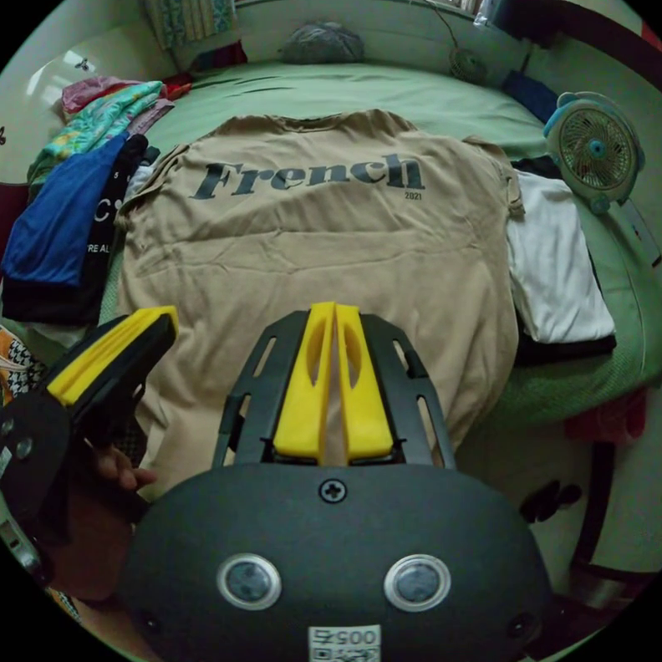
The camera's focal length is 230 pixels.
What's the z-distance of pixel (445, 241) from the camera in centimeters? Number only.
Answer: 27.4
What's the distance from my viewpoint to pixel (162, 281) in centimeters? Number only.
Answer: 28.5
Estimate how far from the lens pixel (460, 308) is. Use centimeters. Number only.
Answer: 24.6
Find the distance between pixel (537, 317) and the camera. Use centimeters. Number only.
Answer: 20.2
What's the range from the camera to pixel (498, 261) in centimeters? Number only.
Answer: 23.7
